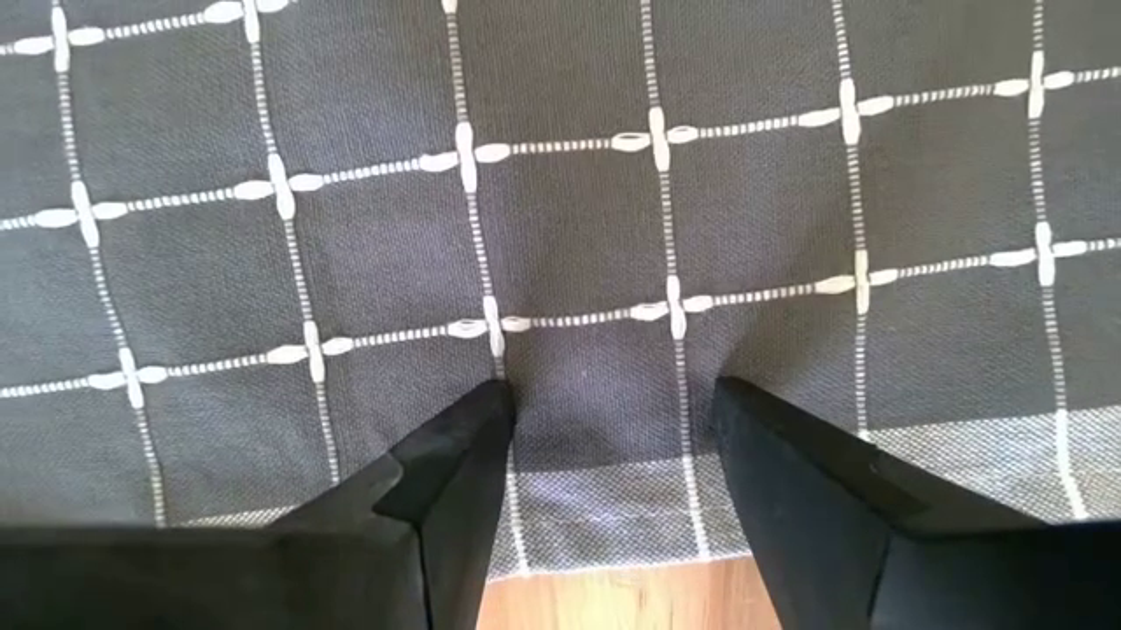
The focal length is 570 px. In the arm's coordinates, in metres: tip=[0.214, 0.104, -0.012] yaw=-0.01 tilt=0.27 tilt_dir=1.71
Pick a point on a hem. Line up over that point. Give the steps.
Hem: pixel (596, 494)
Spot straight below the gripper: (612, 412)
Gap right in the image ≈ -0.003 m
Gap up in the image ≈ -0.016 m
Image right, in the arm's axes = (cos(yaw), sin(yaw)) = (cos(-0.01), sin(-0.01)) = (1.000, -0.010)
Image up, in the arm's axes = (-sin(yaw), cos(yaw)) = (0.010, 1.000)
Move = gap right * image right + gap up * image up = -0.003 * (1.000, -0.010) + (-0.016) * (0.010, 1.000) = (-0.003, -0.016) m
Target = tip + move = (0.214, 0.104) + (-0.003, -0.016) = (0.211, 0.088) m
Length of the move = sqrt((-0.003)^2 + (-0.016)^2) = 0.016 m
Already lined up (within 0.02 m)? 0.016 < 0.02, so yes
